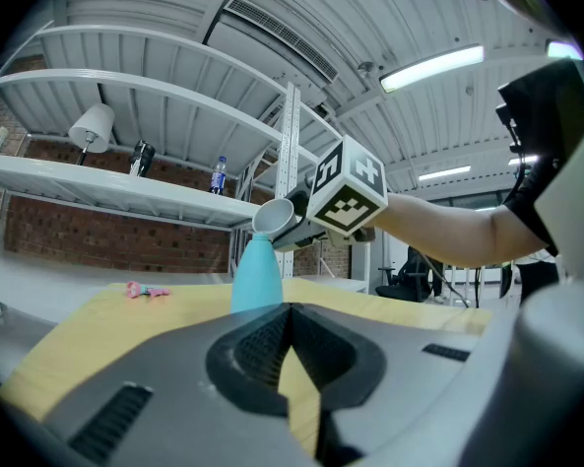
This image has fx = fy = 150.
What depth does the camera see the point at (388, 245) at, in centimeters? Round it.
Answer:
approximately 204 cm
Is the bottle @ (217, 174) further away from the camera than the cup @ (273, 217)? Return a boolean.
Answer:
true
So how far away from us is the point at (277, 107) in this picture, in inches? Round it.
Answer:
approximately 56 in
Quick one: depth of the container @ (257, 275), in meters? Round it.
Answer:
approximately 0.20 m
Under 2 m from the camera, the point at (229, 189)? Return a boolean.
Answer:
true
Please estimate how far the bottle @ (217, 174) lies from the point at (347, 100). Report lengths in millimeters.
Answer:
approximately 2165 mm
